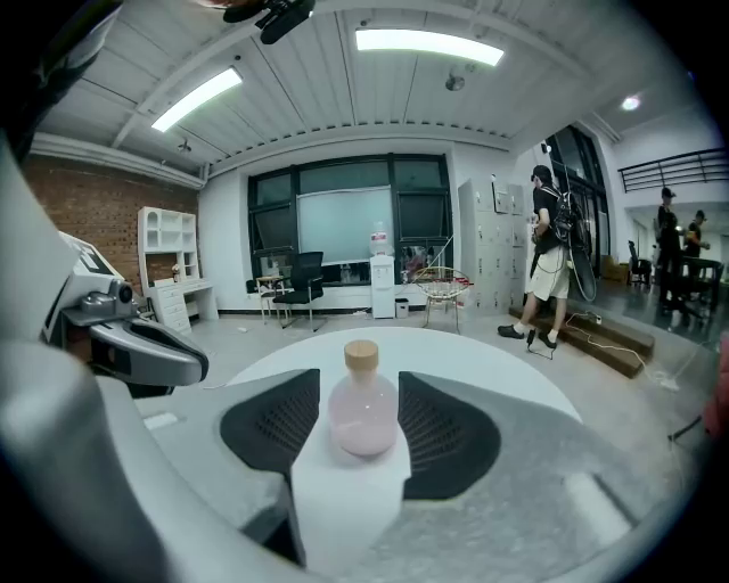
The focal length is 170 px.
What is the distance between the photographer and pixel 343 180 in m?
2.623

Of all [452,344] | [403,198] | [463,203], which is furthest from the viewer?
[403,198]

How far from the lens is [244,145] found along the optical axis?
2012mm

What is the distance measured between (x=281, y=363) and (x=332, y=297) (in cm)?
231.6

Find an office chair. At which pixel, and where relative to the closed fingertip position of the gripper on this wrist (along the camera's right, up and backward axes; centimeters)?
(297, 289), offset (-86.4, 1.9, -217.8)

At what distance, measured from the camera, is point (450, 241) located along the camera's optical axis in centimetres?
256.3

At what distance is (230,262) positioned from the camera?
8.544 feet

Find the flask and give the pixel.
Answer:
[366, 412]

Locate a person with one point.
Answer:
(549, 257)

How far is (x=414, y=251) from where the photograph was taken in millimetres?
2703

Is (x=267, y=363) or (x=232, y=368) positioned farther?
(x=232, y=368)

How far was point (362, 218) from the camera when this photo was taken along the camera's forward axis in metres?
2.684

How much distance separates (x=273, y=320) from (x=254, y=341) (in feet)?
2.142

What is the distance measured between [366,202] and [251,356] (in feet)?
8.714

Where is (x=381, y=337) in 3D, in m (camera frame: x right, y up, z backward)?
(0.047, -0.122, -0.405)

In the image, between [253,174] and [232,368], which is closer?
[232,368]

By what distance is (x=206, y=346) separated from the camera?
157.3 cm

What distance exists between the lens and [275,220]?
278.0cm

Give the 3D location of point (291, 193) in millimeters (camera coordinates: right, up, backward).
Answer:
(-1213, 1631, -2642)

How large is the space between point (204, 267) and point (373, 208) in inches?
131.07
